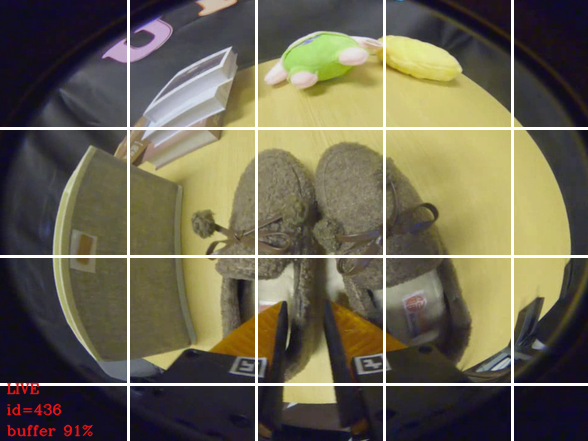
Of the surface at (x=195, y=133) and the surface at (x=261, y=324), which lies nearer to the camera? surface at (x=261, y=324)
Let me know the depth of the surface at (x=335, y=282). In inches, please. 6.9
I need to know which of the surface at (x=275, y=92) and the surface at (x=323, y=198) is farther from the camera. surface at (x=275, y=92)
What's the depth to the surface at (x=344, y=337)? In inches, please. 3.4
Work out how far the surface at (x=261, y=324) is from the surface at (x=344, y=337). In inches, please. 2.0
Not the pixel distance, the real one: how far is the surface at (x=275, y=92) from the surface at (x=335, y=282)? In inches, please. 15.2
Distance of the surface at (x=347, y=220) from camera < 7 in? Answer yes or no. yes
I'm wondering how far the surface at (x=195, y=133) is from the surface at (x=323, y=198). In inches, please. 10.4
